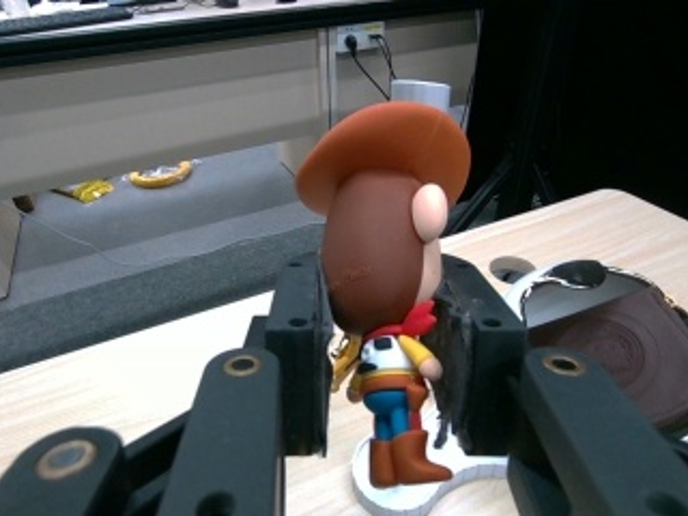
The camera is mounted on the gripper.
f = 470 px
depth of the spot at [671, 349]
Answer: 28.9 cm
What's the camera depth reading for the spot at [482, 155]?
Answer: 154.5 cm
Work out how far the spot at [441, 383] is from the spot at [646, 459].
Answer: 4.2 cm
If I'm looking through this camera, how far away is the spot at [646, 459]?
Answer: 5.3 cm
